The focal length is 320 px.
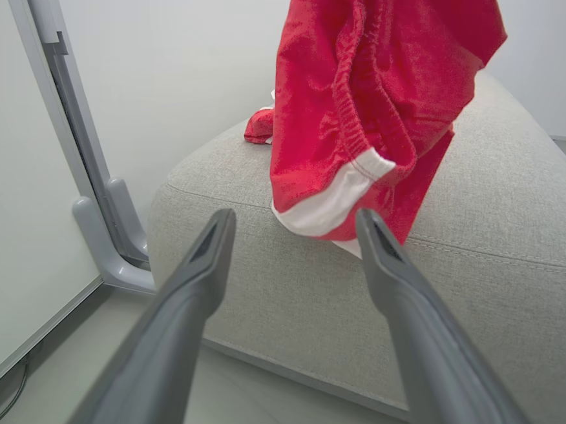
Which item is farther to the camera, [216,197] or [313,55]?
[216,197]

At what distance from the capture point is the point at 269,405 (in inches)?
19.14

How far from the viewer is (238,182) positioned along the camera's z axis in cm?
36.7

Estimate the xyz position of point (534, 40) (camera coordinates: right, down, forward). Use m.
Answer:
(0.894, -0.611, 1.011)

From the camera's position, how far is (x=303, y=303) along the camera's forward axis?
33.6 cm

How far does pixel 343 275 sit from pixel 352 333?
0.069 m

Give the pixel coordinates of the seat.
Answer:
(506,231)

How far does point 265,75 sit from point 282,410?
3.363 feet

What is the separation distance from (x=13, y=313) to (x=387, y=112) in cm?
59.4

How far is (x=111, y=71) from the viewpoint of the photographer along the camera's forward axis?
0.569m

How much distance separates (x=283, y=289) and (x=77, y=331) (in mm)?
504

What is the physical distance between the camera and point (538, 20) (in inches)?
38.37

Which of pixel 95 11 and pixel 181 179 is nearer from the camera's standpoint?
pixel 181 179

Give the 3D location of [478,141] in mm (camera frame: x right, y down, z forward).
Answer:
(245, -88, 375)

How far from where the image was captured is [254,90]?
42.36 inches

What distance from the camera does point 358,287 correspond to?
299 millimetres

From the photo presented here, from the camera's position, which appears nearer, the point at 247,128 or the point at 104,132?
the point at 247,128

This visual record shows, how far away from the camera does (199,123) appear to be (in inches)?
32.86
